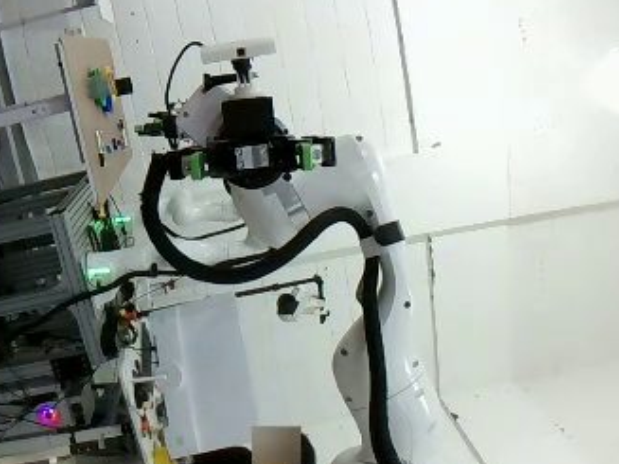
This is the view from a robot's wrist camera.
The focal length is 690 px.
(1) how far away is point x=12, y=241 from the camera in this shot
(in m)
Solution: about 2.29 meters
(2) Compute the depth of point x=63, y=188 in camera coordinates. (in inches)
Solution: about 105 inches
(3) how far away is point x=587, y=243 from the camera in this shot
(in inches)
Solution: about 179 inches
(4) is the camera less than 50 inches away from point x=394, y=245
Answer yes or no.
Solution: yes
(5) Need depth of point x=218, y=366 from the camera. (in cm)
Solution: about 252 centimeters
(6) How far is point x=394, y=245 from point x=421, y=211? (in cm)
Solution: about 367 centimeters
